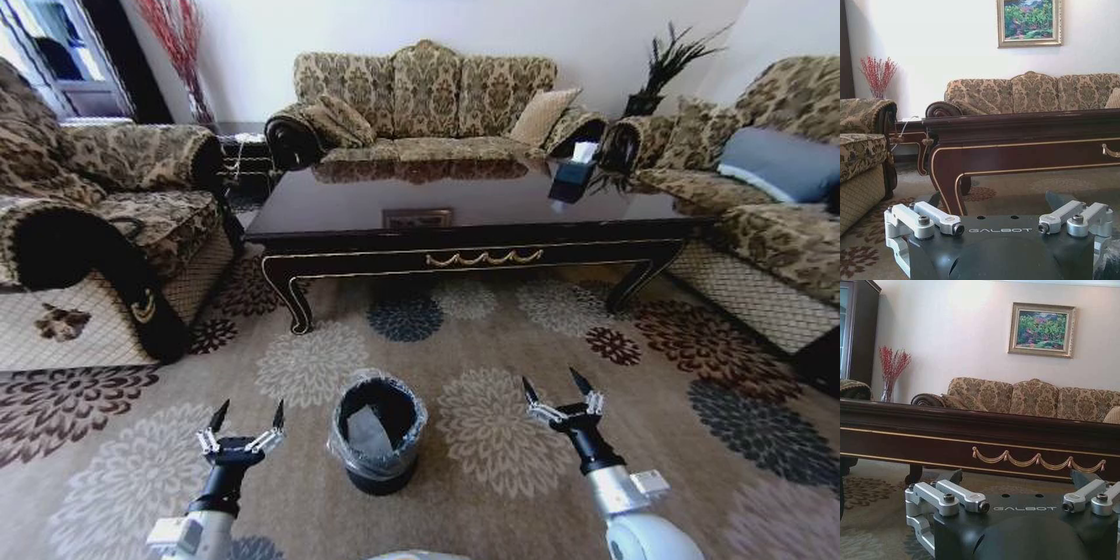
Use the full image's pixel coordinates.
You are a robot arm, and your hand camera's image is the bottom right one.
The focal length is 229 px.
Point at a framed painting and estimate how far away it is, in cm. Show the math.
Location: (1041, 329)
Endpoints: (1011, 327), (1074, 333)
Apparent span = sqrt((1074 - 1011)^2 + (333 - 327)^2) = 63 px
Physical span ≈ 78.1 cm
Depth = focal length * physical span / apparent span = 229 * 78.1 / 63 = 283.9 cm
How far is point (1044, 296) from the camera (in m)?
2.85
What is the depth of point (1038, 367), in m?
2.85
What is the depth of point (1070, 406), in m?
2.49
